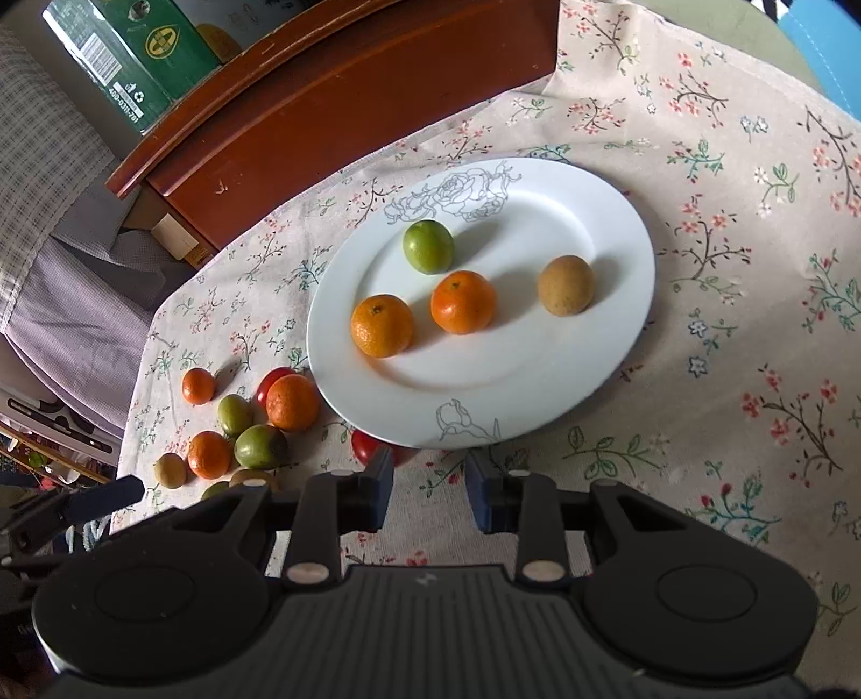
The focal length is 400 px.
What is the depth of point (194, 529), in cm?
6.8
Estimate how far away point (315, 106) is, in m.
0.29
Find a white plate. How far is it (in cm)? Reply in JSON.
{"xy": [618, 226], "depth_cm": 18.9}
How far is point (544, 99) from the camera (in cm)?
27.5
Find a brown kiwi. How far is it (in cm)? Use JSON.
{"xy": [567, 284], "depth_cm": 17.3}
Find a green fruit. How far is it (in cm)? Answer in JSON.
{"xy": [429, 247], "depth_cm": 22.0}
